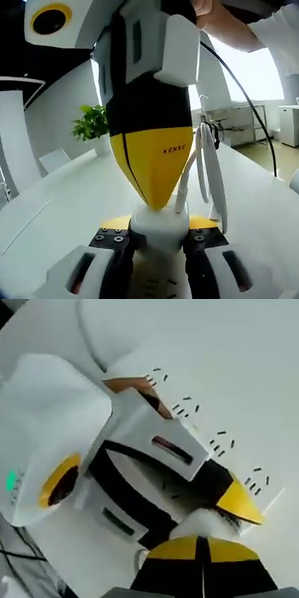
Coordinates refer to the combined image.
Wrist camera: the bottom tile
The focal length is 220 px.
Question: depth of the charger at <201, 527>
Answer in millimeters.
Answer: About 129 millimeters from the camera.

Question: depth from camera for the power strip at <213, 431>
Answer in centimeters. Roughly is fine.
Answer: 18 centimeters, roughly.

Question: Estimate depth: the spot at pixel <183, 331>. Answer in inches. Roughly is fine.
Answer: The depth is 9 inches.

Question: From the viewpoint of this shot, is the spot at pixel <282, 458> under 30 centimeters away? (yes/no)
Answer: yes

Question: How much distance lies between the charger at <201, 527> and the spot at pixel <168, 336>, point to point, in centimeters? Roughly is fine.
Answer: I get 22 centimeters.

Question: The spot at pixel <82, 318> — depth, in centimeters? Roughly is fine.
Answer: About 28 centimeters from the camera.

